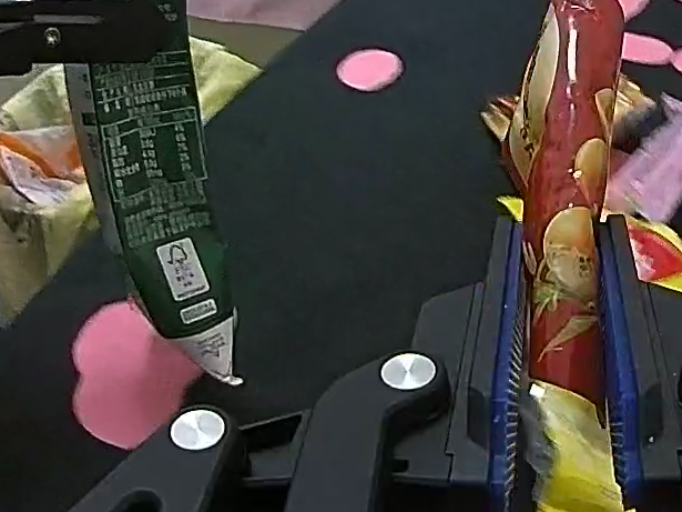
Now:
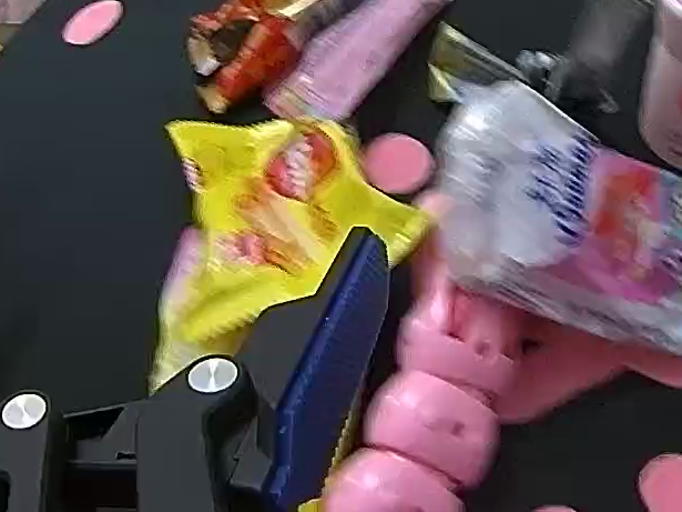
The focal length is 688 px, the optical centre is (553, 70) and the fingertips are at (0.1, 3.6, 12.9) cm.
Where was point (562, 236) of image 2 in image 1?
out of view
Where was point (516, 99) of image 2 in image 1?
out of view
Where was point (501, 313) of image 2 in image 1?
out of view
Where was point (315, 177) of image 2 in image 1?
[658, 270]
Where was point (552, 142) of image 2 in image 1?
out of view
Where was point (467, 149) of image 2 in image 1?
out of view
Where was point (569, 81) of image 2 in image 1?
out of view
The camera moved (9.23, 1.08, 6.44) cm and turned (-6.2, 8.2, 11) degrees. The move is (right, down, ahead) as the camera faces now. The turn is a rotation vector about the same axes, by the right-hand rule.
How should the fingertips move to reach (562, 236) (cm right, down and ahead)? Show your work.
Match in image 1: out of view, so can't triangulate
Estimated depth ≈ 17.3 cm
Right of the camera = (x - centre x) × depth / focal length = (562 - 553) × 17.3 / 688 = 0.2 cm
Down from the camera = (y - centre y) × depth / focal length = (236 - 70) × 17.3 / 688 = 4.2 cm
From the fingertips = (right, down, depth) - fingertips = (0.2, 4.2, 17.3) - (0.1, 3.6, 12.9) = (0.1, 0.6, 4.4) cm
Between the fingers? no
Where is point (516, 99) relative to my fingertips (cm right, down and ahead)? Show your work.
Match in image 1: out of view, so can't triangulate
Estimated depth ≈ 18.2 cm
Right of the camera = (x - centre x) × depth / focal length = (516 - 553) × 18.2 / 688 = -1.0 cm
Down from the camera = (y - centre y) × depth / focal length = (99 - 70) × 18.2 / 688 = 0.8 cm
From the fingertips = (right, down, depth) - fingertips = (-1.0, 0.8, 18.2) - (0.1, 3.6, 12.9) = (-1.1, -2.8, 5.3) cm
Between the fingers? no
